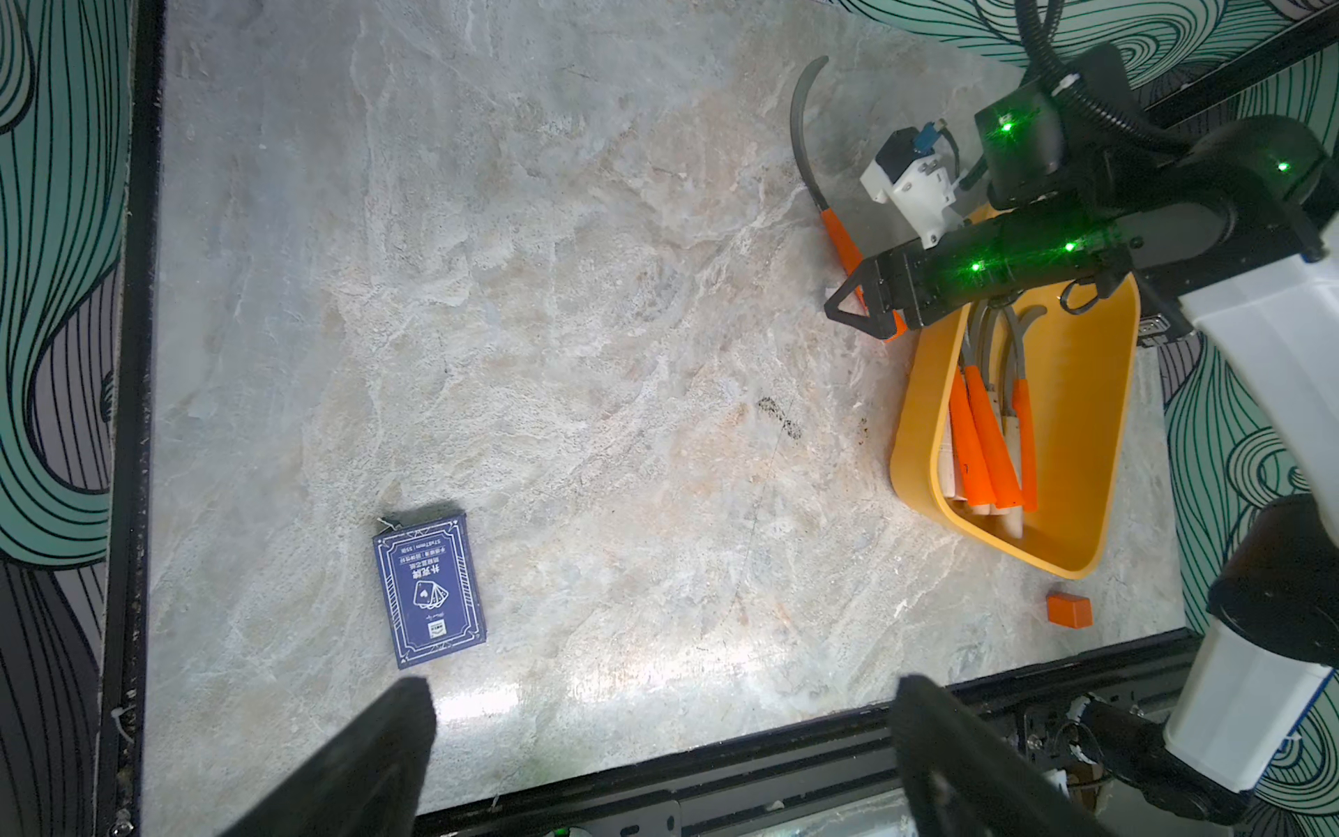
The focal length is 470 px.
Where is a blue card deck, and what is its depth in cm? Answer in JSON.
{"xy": [425, 562], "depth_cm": 34.1}
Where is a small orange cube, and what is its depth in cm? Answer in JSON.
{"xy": [1067, 608], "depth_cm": 54.4}
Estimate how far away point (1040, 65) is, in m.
0.275
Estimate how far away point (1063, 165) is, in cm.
28.9
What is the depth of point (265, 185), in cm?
34.3
